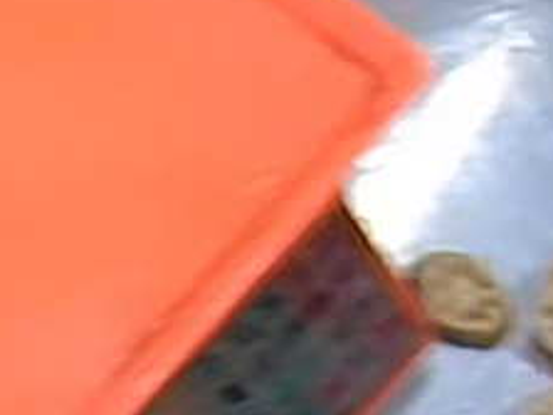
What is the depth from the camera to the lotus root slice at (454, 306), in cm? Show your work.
Opposite edges: (440, 250), (489, 348)
True size across the view ≈ 4.7 cm
Size in the image = √((489 − 440)² + (348 − 250)²) = 110 px
Focal length ≈ 1430 px
Distance from the camera = focal length × true size / size in the image = 1430 × 4.7 / 110 = 61.1 cm
